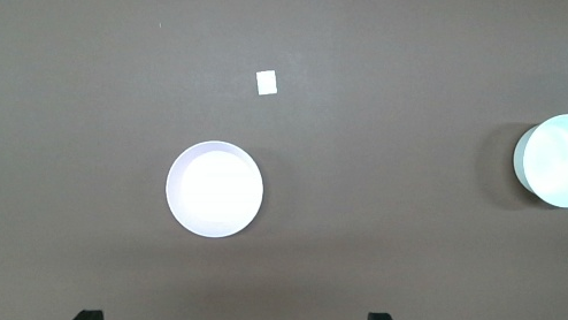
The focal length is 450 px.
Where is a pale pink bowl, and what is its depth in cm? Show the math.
Pixel: (214, 189)
Edge pixels: (166, 189), (263, 189)
Apparent size = 263 − 166 = 97 px
True size ≈ 12.5 cm
Depth = focal length × true size ÷ apparent size = 450 × 12.5 ÷ 97 = 58.0 cm
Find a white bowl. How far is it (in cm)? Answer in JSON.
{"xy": [567, 160], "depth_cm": 58.2}
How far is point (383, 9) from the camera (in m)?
0.587
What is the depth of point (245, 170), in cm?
59.0
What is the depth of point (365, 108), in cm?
59.2
